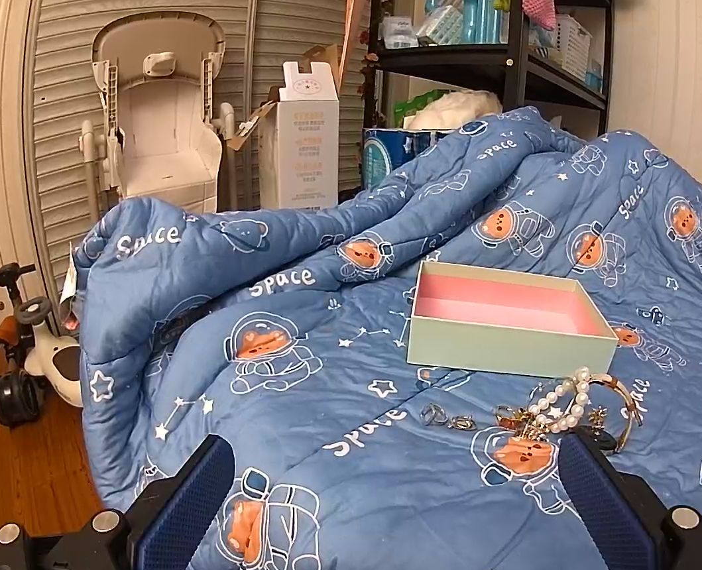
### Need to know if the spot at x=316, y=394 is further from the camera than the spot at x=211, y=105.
No

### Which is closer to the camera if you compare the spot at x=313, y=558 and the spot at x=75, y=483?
The spot at x=313, y=558

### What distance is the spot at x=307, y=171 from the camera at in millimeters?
731 millimetres

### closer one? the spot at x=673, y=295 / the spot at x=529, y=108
The spot at x=673, y=295

